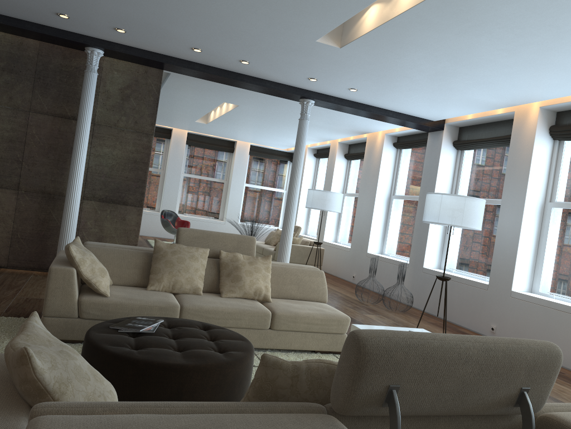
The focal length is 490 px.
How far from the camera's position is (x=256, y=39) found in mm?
5247

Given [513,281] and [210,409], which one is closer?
[210,409]

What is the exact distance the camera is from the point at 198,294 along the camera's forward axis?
4.39 m

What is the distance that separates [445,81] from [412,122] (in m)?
1.99

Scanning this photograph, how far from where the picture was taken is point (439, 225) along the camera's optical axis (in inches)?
315

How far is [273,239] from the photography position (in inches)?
453

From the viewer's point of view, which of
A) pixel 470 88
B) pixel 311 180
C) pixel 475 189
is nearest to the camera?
pixel 470 88

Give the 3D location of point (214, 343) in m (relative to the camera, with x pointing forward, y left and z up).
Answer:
(3.13, 0.45, -0.82)

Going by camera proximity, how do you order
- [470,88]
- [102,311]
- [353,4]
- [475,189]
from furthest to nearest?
1. [475,189]
2. [470,88]
3. [353,4]
4. [102,311]

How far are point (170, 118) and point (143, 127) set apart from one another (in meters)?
5.09

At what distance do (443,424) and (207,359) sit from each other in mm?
1508

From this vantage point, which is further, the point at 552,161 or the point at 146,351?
the point at 552,161

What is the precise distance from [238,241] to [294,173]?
258 cm

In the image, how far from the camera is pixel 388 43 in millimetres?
4793

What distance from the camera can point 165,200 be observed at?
1353cm

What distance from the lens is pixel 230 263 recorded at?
4.64m

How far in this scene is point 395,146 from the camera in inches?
378

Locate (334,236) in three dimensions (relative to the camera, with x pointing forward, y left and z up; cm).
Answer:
(1162, -116, -50)

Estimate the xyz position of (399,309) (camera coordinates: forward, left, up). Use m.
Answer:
(7.66, -1.77, -1.46)

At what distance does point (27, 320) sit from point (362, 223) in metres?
8.54

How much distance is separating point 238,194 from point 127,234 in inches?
298

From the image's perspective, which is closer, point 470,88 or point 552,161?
point 470,88

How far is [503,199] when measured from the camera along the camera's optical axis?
21.4 ft
